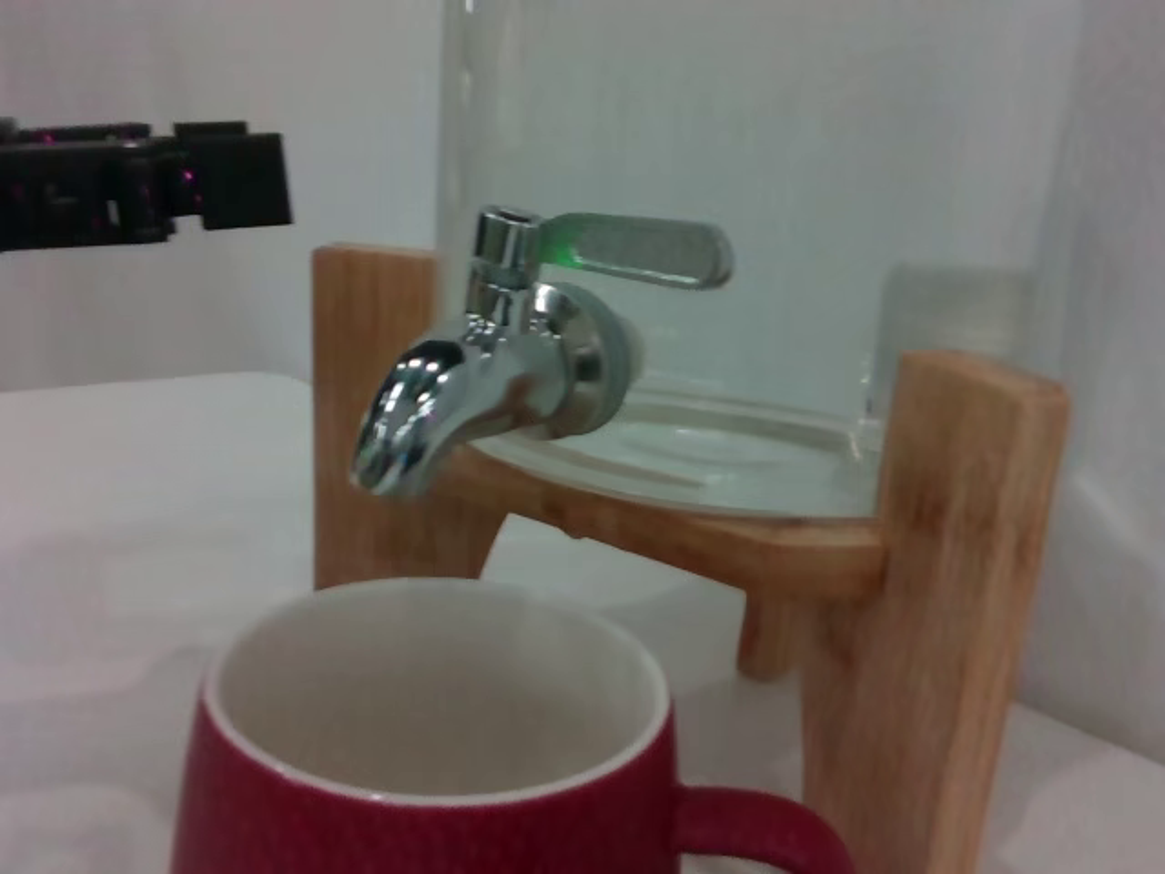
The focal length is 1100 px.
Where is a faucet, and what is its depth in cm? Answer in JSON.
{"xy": [501, 355], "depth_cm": 21.3}
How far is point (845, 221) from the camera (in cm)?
22.5
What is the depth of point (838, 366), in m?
0.23
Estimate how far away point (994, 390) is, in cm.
20.5
